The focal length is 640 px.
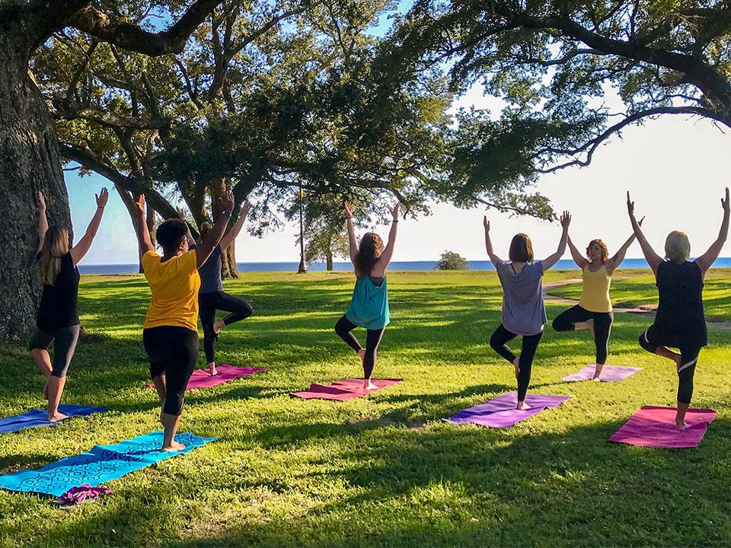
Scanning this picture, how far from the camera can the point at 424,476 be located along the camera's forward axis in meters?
4.88

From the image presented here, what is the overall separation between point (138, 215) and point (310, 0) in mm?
13851

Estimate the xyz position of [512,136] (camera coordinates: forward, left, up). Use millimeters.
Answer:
(18568, -4276, 4009)

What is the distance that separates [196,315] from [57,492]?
165cm

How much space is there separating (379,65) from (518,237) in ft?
41.4

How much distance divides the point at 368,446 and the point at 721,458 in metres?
2.94

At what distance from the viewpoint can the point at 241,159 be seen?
1948 centimetres

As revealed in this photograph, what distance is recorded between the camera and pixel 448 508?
14.0ft

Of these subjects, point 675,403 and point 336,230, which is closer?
point 675,403

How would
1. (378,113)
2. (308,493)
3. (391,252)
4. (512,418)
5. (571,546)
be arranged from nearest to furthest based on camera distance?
(571,546), (308,493), (512,418), (391,252), (378,113)

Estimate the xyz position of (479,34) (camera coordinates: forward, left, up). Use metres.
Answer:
(18.63, -3.33, 7.01)

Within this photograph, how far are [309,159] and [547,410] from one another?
14996 millimetres

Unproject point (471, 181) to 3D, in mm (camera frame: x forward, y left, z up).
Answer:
(18774, -3132, 2728)

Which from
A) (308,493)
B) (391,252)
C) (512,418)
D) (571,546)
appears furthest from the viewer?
(391,252)

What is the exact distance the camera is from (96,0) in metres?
13.9

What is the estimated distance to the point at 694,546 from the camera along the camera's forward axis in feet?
12.1

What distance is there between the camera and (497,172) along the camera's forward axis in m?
18.7

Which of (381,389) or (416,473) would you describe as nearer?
(416,473)

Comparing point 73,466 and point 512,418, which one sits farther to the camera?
point 512,418

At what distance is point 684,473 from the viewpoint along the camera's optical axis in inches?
194

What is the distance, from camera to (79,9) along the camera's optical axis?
10699 mm

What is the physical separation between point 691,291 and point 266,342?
8033 mm

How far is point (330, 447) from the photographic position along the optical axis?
5630 mm
